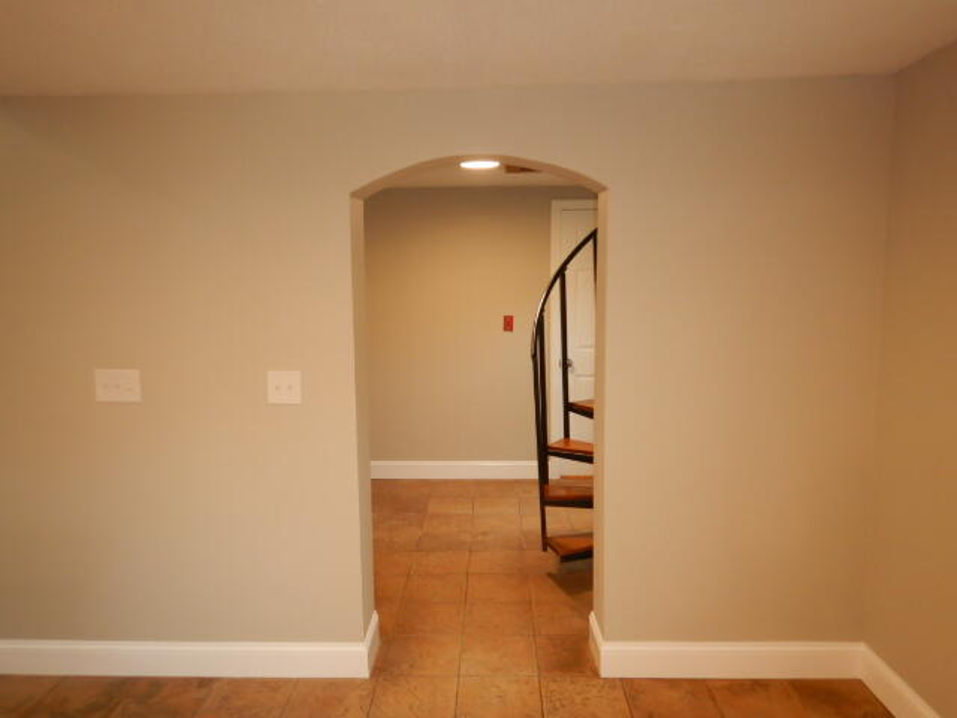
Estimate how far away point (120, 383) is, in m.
2.48
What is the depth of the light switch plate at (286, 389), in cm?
247.3
